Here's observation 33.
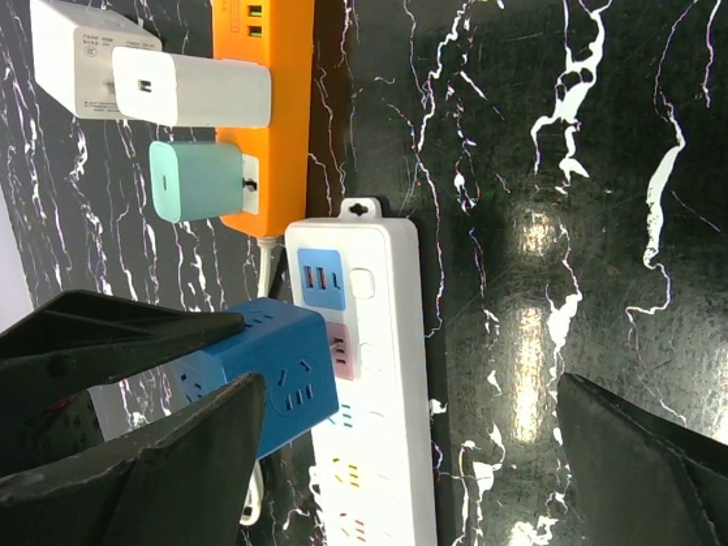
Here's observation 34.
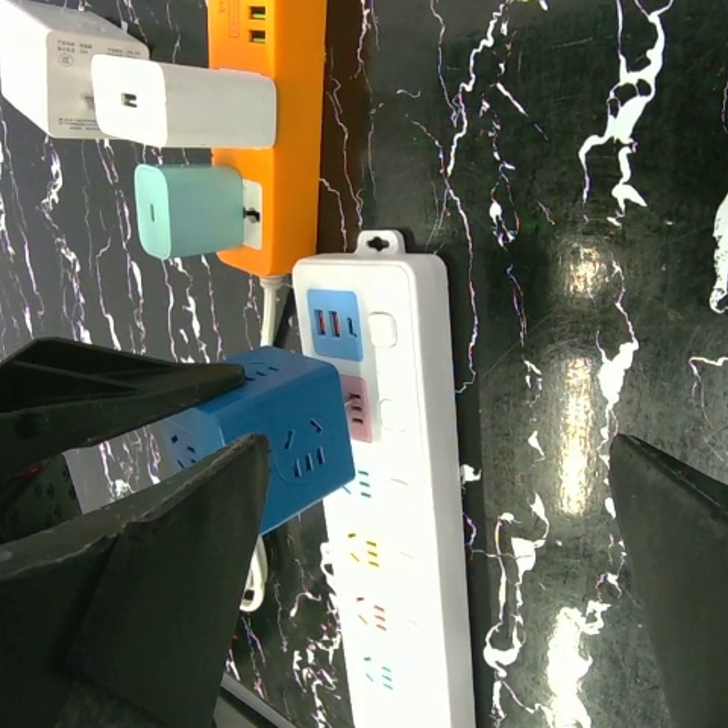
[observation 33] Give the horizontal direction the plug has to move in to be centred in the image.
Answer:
right
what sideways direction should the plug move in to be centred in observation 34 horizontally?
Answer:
right
